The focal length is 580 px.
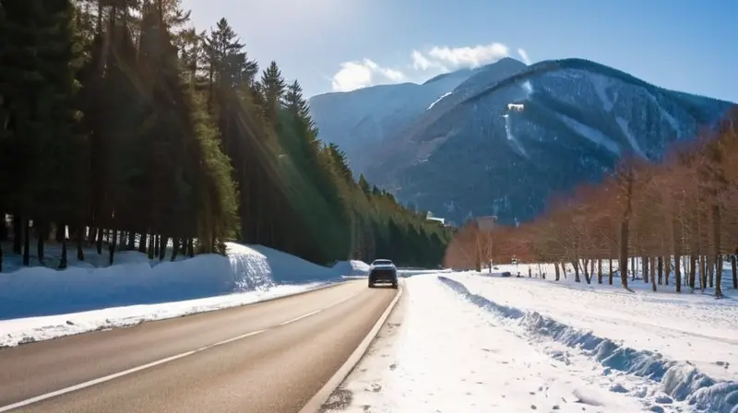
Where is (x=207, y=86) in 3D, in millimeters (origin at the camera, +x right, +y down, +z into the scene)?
(-14296, -10630, 51469)

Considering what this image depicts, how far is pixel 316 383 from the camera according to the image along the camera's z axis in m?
8.27

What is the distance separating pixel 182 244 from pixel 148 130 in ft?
46.9

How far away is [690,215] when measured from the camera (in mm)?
51031

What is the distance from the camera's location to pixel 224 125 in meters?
55.0

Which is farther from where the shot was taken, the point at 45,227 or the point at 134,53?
the point at 134,53

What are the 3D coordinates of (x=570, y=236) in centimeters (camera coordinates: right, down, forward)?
(2425, 361, 7012)

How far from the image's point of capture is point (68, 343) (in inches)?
459

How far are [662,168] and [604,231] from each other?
11006 mm

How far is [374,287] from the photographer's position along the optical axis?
4094 centimetres

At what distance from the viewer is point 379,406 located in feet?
22.1

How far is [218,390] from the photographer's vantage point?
755 centimetres

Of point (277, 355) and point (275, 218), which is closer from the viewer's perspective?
point (277, 355)

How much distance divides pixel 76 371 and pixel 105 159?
22.8 m

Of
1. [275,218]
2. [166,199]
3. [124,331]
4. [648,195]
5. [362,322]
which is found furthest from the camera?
[275,218]

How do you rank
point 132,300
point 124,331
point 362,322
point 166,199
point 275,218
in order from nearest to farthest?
point 124,331, point 362,322, point 132,300, point 166,199, point 275,218

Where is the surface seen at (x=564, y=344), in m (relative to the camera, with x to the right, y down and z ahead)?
(3.81, 2.69, 11.38)

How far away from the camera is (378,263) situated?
43.4 metres

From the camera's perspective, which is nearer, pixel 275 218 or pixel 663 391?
pixel 663 391

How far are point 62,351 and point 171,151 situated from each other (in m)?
24.9

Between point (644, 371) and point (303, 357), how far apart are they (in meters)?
5.70

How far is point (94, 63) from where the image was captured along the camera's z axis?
30.6 m

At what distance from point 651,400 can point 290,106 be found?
217 ft
